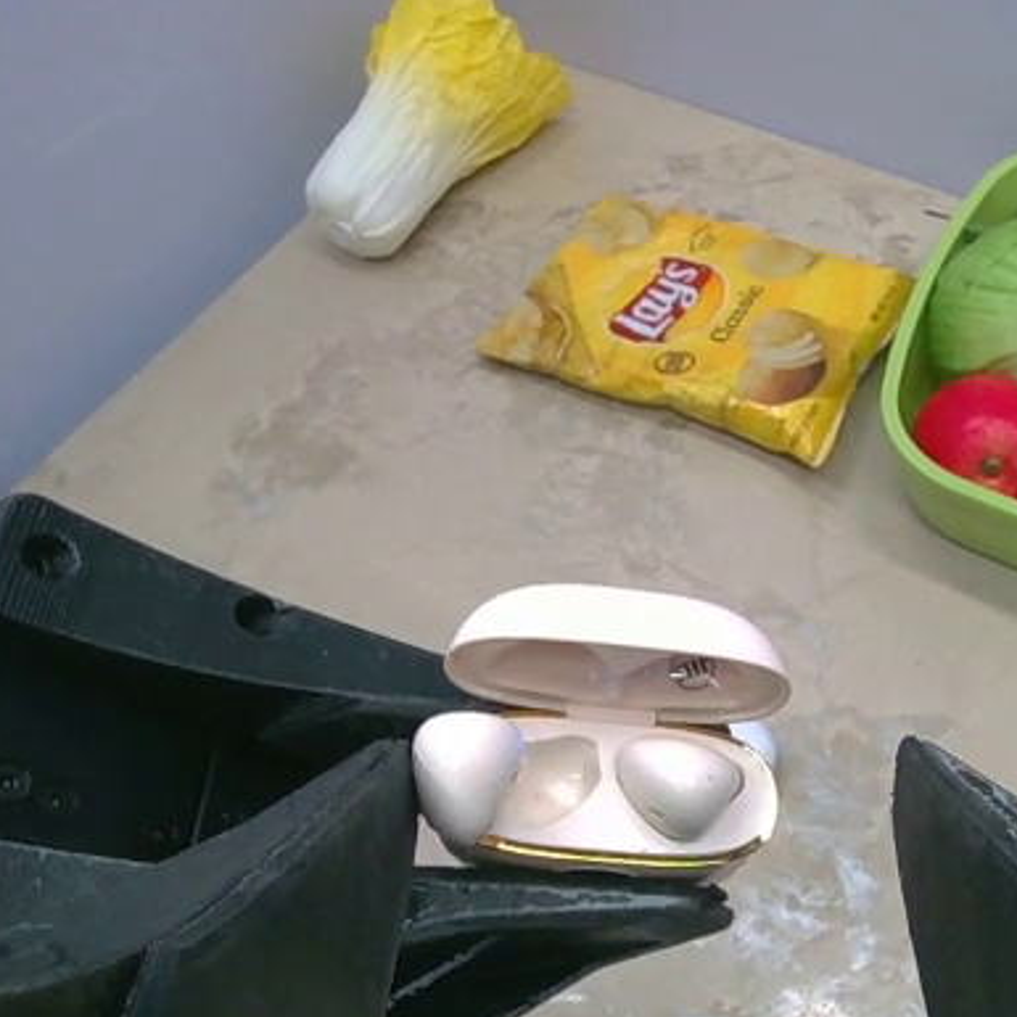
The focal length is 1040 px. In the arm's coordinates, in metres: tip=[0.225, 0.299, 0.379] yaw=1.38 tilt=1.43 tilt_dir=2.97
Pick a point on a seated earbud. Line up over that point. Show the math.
Seated earbud: pixel (682, 783)
Spot straight below the gripper: (660, 783)
Error right in the picture: about 0.003 m
Error up in the picture: about 0.000 m
Picture right, in the arm's axes = (cos(yaw), sin(yaw)) = (cos(1.38), sin(1.38)) = (0.190, 0.982)
Picture up, in the arm's axes = (-sin(yaw), cos(yaw)) = (-0.982, 0.190)
Move = error right * picture right + error up * picture up = 0.003 * (0.190, 0.982) + 0.000 * (-0.982, 0.190) = (0.001, 0.003) m
Target = tip + move = (0.225, 0.299) + (0.001, 0.003) = (0.226, 0.302) m
Distance to move = sqrt(0.001^2 + 0.003^2) = 0.003 m
Lined up to begin with (within 0.02 m)? 0.003 < 0.02, so yes
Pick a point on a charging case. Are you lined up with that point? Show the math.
Charging case: pixel (582, 661)
Spot straight below the gripper: (660, 783)
Error right in the picture: about -0.012 m
Error up in the picture: about 0.018 m
Picture right, in the arm's axes = (cos(yaw), sin(yaw)) = (cos(1.38), sin(1.38)) = (0.190, 0.982)
Picture up, in the arm's axes = (-sin(yaw), cos(yaw)) = (-0.982, 0.190)
Move = error right * picture right + error up * picture up = -0.012 * (0.190, 0.982) + 0.018 * (-0.982, 0.190) = (-0.020, -0.008) m
Target = tip + move = (0.225, 0.299) + (-0.020, -0.008) = (0.205, 0.291) m
Distance to move = sqrt((-0.020)^2 + (-0.008)^2) = 0.022 m
Lined up (within 0.02 m)? 0.022 >= 0.02, so no
